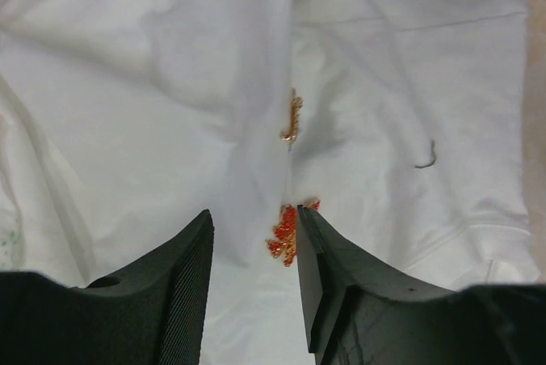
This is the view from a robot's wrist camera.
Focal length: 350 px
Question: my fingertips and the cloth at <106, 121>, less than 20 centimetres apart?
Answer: Yes

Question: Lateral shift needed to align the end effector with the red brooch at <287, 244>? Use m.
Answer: Right 0.019 metres

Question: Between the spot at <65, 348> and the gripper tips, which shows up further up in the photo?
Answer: The gripper tips

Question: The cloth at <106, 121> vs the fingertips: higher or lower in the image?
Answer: Higher

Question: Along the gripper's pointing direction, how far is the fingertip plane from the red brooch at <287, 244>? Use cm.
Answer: 3.0 centimetres

